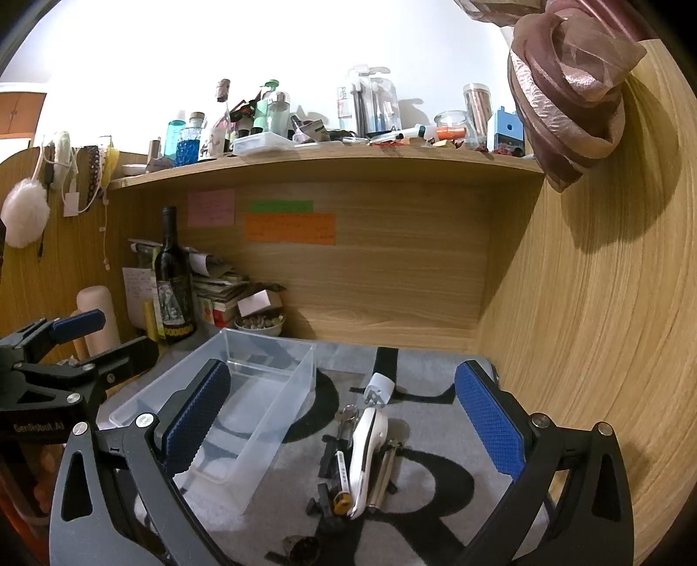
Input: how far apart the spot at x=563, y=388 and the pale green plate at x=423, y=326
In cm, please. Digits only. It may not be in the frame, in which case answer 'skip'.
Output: skip
Input: At which pixel can you see a grey mat, and how far away, in cm? It may not be in the frame, in which case answer 'skip'.
Output: x=436, y=436, 29.6 cm
Input: Where in the image do you see a pen, and how far from the camera (in cm)? It may not be in the frame, in which case answer 'skip'.
Output: x=342, y=472, 22.5 cm
